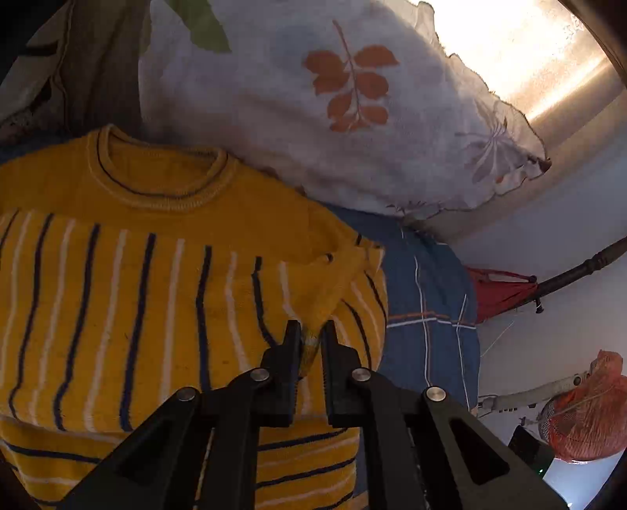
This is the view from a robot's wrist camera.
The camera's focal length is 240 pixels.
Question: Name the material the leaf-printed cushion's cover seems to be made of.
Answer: Woven fabric, possibly cotton

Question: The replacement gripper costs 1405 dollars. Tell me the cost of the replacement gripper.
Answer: The replacement gripper costs 1405 dollars.

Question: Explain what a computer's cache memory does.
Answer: Cache memory stores frequently used data close to the processor so it can be accessed quickly.

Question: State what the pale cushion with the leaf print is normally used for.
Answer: It is normally used to support the head while resting or sleeping.

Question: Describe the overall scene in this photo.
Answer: A mustard-yellow garment with dark and white stripes lies spread over blue fabric, with a pale leaf-patterned pillow above it. Two dark gripper jaws reach in from the bottom and appear to be pinching part of the garment. On the right are a pale surface, a dark rod, a bit of red fabric and a reddish mesh-like bundle.

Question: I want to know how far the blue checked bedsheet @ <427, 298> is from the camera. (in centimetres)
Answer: 35.0 cm.

